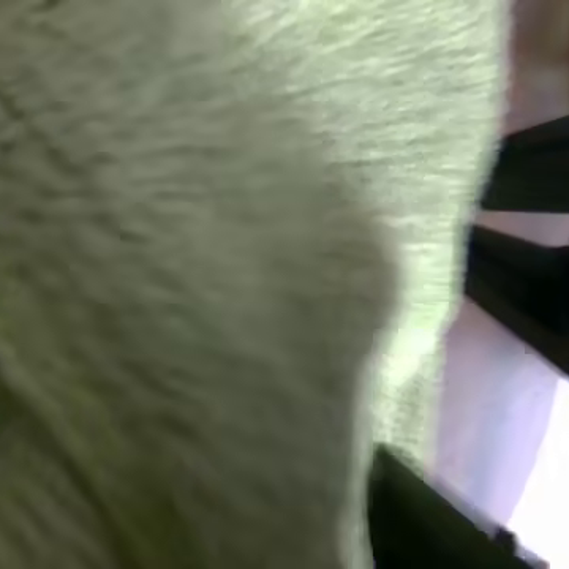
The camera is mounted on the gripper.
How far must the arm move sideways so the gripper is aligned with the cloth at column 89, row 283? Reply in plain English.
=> Should be 1.5 cm left.
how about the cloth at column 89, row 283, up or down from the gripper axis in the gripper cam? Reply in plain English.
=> Move up in the image.
